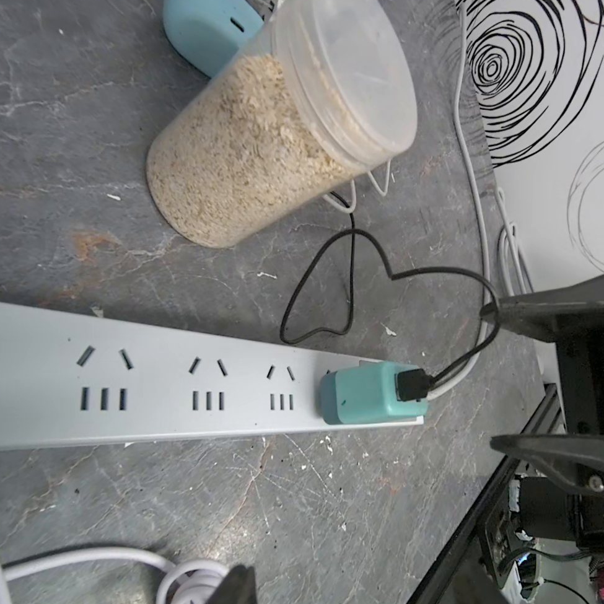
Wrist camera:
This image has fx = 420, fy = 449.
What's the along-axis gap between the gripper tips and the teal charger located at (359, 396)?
12.5 cm
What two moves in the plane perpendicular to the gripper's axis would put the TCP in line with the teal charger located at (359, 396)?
0.3 cm right / 4.1 cm down
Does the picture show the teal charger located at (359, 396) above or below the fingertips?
above
